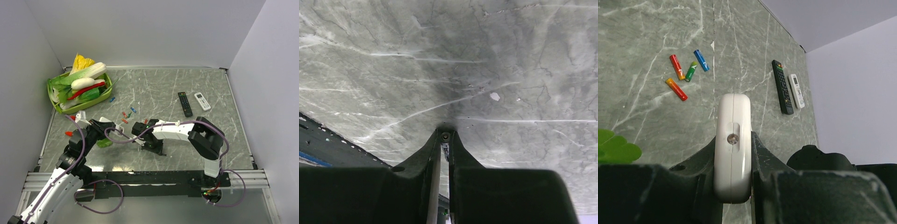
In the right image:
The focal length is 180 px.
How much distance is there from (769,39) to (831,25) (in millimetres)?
360

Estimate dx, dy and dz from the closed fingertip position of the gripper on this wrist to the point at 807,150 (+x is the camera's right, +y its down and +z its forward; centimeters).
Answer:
(8.3, 3.0, 8.3)

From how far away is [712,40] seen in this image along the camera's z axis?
40.2 cm

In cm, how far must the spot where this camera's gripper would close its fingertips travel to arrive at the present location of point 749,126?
6.2

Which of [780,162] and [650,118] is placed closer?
[780,162]

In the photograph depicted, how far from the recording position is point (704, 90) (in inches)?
13.88

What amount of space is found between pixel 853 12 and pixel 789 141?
59.6 centimetres

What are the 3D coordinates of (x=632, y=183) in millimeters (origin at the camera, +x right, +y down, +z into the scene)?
(-20, 12, 32)

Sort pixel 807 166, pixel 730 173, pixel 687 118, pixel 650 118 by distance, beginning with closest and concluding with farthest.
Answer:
1. pixel 730 173
2. pixel 807 166
3. pixel 650 118
4. pixel 687 118

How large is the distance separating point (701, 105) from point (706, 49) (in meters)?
0.13

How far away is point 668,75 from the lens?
0.984ft

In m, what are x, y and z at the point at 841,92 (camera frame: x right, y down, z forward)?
(0.428, -0.095, 0.821)

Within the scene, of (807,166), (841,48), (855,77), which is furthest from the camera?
(841,48)

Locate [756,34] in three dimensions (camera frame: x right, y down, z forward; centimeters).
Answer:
(3.2, -24.7, 57.0)

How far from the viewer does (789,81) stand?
68.2 centimetres

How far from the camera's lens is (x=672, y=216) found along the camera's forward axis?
3.7 cm

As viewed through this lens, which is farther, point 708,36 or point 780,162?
point 708,36

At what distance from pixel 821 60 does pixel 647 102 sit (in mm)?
860

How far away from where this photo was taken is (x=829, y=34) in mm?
840

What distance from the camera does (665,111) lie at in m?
0.28

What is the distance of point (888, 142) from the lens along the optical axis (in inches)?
26.94

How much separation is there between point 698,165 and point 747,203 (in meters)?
0.34

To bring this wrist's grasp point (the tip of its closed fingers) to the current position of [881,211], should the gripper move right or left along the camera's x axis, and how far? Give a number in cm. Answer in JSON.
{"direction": "right", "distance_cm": 2.8}

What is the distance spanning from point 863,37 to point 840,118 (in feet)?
1.22

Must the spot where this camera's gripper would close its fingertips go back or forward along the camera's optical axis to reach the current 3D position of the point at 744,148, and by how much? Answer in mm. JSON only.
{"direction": "back", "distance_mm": 66}

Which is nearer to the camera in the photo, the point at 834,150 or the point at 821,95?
the point at 834,150

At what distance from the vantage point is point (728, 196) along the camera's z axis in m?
0.08
